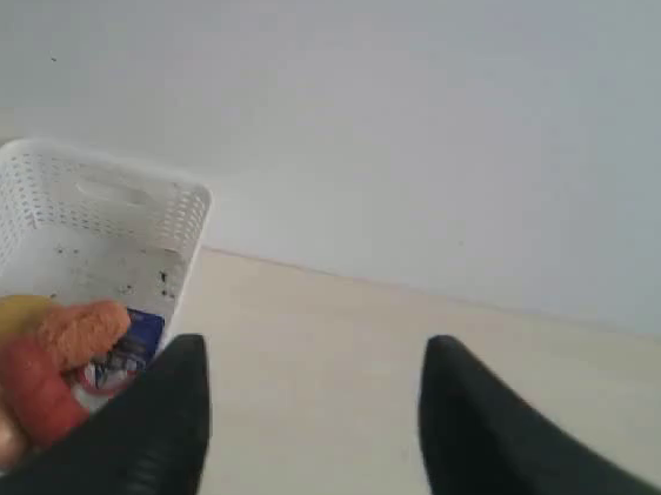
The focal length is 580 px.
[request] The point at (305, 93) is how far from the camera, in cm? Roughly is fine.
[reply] Maybe 34 cm.
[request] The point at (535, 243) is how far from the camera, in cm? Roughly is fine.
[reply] Maybe 45 cm.
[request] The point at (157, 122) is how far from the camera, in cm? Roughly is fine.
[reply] Maybe 37 cm.
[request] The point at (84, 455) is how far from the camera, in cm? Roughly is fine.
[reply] Maybe 7 cm.
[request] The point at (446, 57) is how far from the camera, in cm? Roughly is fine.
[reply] Maybe 32 cm.
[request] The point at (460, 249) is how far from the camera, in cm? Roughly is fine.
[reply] Maybe 46 cm.
